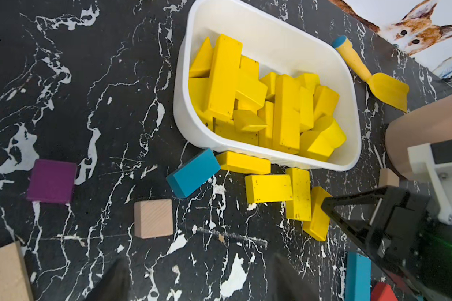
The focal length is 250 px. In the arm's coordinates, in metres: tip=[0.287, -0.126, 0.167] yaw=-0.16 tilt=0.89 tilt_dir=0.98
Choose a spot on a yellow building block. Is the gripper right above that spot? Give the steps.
Yellow building block: pixel (266, 187)
Spot straight below the gripper: (125, 242)
Gap right in the picture ≈ 0.154 m
Gap up in the picture ≈ 0.050 m
Picture right, in the arm's axes = (cos(yaw), sin(yaw)) = (cos(-0.16), sin(-0.16)) = (0.987, -0.159)
Picture up, in the arm's axes = (-sin(yaw), cos(yaw)) = (0.159, 0.987)
Move = gap right × picture right + gap up × picture up = 0.154 × (0.987, -0.159) + 0.050 × (0.159, 0.987) = (0.160, 0.025) m
Target = tip + move = (0.287, -0.126) + (0.160, 0.025) = (0.447, -0.101) m
Length of the move = √(0.160² + 0.025²) = 0.162 m
Lined up (within 0.02 m)? 0.162 ≥ 0.02, so no
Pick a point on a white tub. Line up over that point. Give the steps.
White tub: pixel (288, 52)
Spot straight below the gripper: (125, 242)
Gap right in the picture ≈ 0.190 m
Gap up in the picture ≈ 0.222 m
Picture right, in the arm's axes = (cos(yaw), sin(yaw)) = (cos(-0.16), sin(-0.16)) = (0.987, -0.159)
Picture up, in the arm's axes = (-sin(yaw), cos(yaw)) = (0.159, 0.987)
Move = gap right × picture right + gap up × picture up = 0.190 × (0.987, -0.159) + 0.222 × (0.159, 0.987) = (0.223, 0.189) m
Target = tip + move = (0.287, -0.126) + (0.223, 0.189) = (0.510, 0.063) m
Length of the move = √(0.223² + 0.189²) = 0.292 m
Lined up before moving (within 0.02 m)? 0.292 ≥ 0.02, so no
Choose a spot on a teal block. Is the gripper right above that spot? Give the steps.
Teal block: pixel (193, 173)
Spot straight below the gripper: (125, 242)
Gap right in the picture ≈ 0.055 m
Gap up in the picture ≈ 0.059 m
Picture right, in the arm's axes = (cos(yaw), sin(yaw)) = (cos(-0.16), sin(-0.16)) = (0.987, -0.159)
Picture up, in the arm's axes = (-sin(yaw), cos(yaw)) = (0.159, 0.987)
Move = gap right × picture right + gap up × picture up = 0.055 × (0.987, -0.159) + 0.059 × (0.159, 0.987) = (0.064, 0.049) m
Target = tip + move = (0.287, -0.126) + (0.064, 0.049) = (0.351, -0.077) m
Length of the move = √(0.064² + 0.049²) = 0.081 m
Lined up (within 0.02 m)? 0.081 ≥ 0.02, so no
